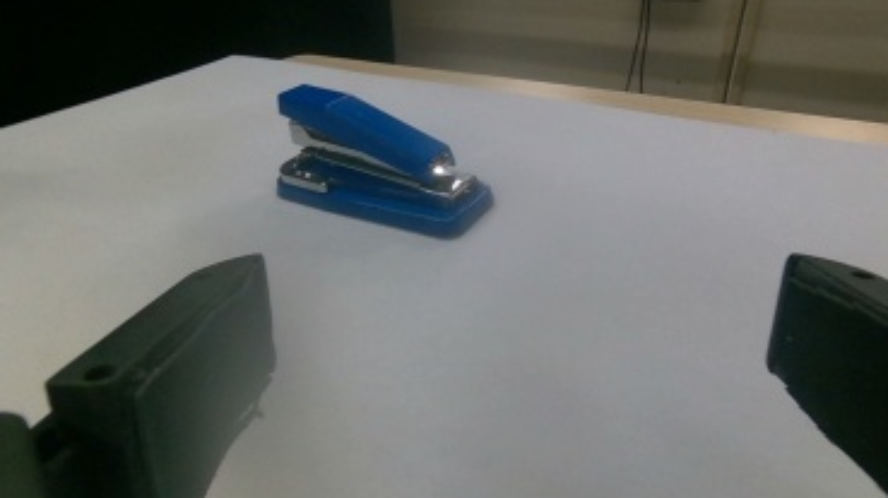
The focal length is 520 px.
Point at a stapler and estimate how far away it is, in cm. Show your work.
Position in the image: (371, 172)
Edges: (369, 220), (393, 117)
Span in pixels = sqrt((393 - 369)^2 + (220 - 117)^2) = 106 px
Physical span: about 5.9 cm
Depth = focal length * physical span / span in pixels = 520 * 5.9 / 106 = 28.9 cm
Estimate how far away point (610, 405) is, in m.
0.182
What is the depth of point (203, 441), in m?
0.068
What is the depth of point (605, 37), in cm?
140.0
